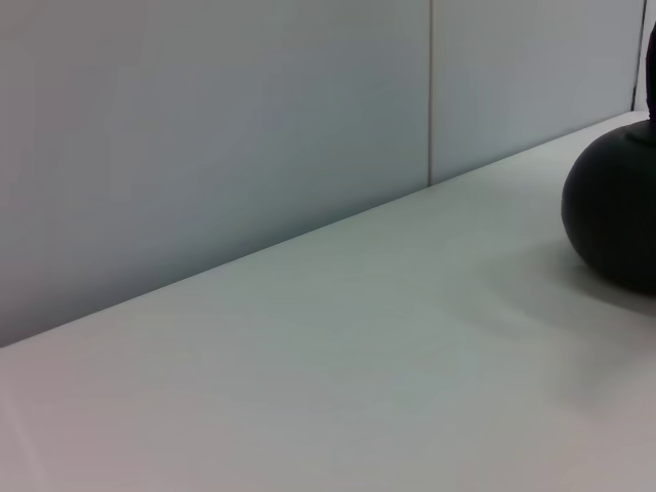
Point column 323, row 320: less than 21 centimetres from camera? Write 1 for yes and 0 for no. 0
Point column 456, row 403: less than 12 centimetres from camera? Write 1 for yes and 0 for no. 0
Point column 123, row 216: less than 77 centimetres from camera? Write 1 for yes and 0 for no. 1
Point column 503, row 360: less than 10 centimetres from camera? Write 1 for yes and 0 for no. 0
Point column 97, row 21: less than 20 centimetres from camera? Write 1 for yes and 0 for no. 0
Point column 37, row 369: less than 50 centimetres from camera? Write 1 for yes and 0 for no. 1
